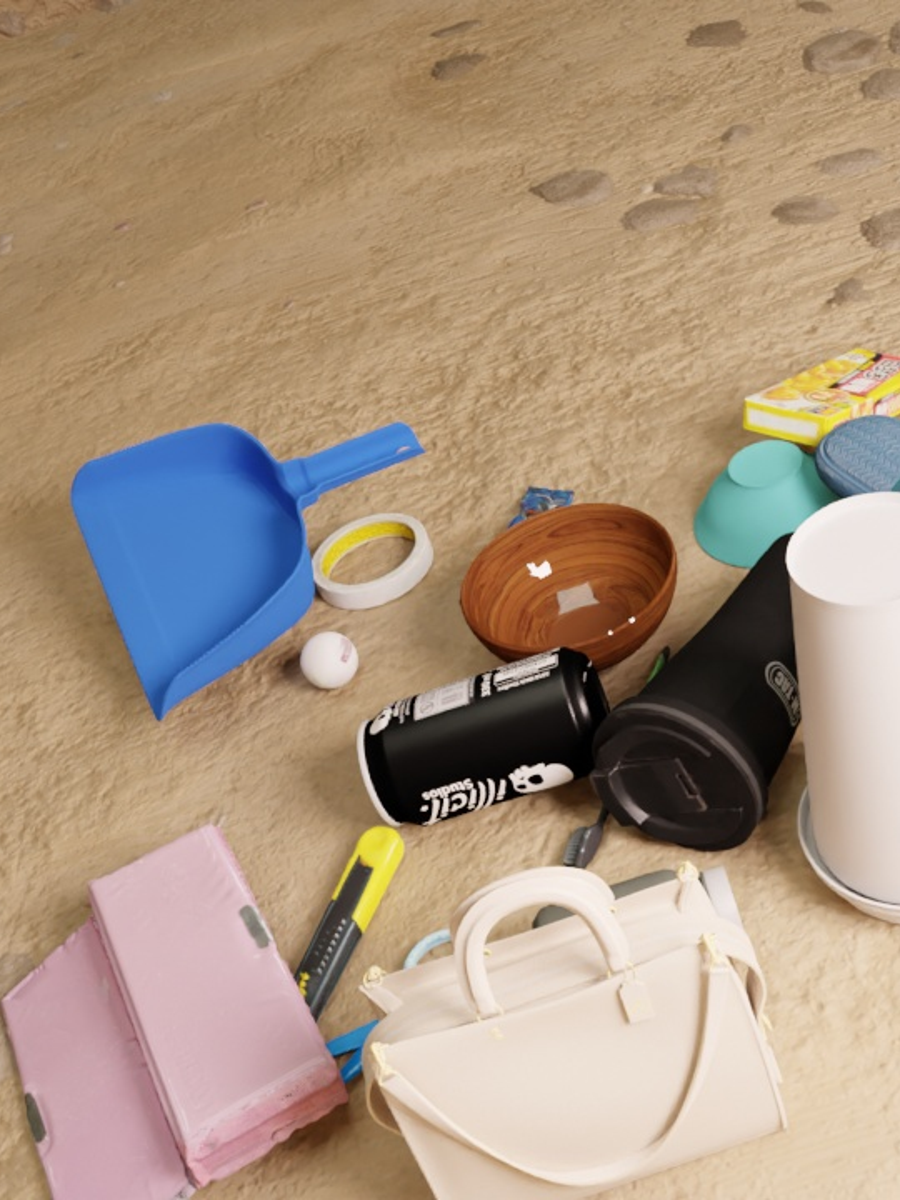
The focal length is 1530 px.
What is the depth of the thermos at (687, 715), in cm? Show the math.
Edge pixels: (790, 594), (596, 794)
Actual span across the view: about 16.9 cm
Apparent span = sqrt((790 - 596)^2 + (794 - 594)^2) = 279 px
Distance from the camera = focal length * actual span / apparent span = 1530 * 16.9 / 279 = 92.7 cm
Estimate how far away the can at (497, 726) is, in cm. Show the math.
Edge pixels: (364, 782), (607, 700)
Actual span across the view: about 15.9 cm
Apparent span = sqrt((607 - 364)^2 + (782 - 700)^2) = 256 px
Distance from the camera = focal length * actual span / apparent span = 1530 * 15.9 / 256 = 95.0 cm
